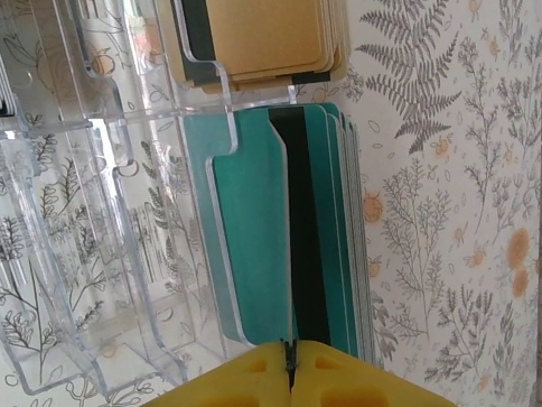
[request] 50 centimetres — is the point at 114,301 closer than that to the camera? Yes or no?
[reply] Yes.
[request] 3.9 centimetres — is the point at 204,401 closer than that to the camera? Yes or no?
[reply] No.
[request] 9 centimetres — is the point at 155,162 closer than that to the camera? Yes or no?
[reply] No.
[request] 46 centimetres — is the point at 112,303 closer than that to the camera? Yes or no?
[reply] Yes.
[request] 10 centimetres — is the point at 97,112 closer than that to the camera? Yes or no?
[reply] No.
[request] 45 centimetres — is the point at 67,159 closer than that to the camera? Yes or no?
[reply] Yes.
